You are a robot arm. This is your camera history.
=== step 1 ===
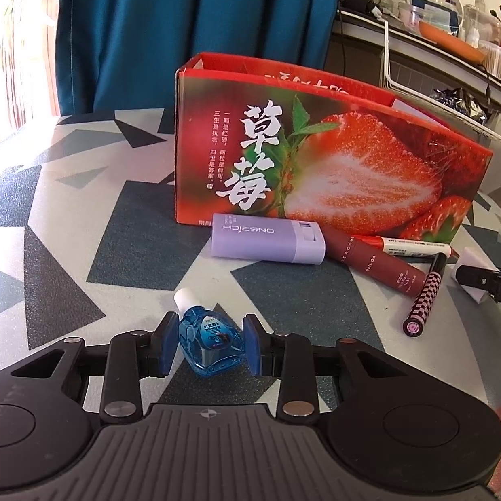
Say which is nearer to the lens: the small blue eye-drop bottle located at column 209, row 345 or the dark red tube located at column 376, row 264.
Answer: small blue eye-drop bottle
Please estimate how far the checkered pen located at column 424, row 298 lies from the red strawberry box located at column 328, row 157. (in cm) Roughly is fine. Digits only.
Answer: 14
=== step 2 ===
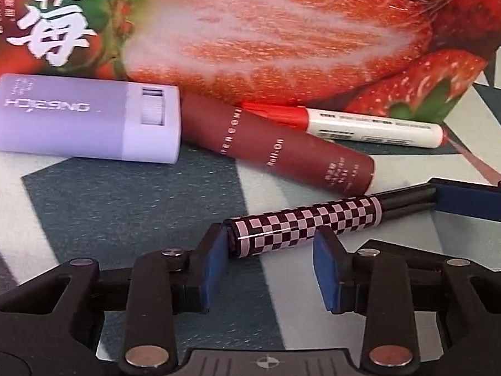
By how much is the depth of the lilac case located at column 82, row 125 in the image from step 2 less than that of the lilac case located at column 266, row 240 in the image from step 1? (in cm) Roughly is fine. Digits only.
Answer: 6
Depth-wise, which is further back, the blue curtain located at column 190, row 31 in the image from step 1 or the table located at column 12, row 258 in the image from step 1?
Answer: blue curtain
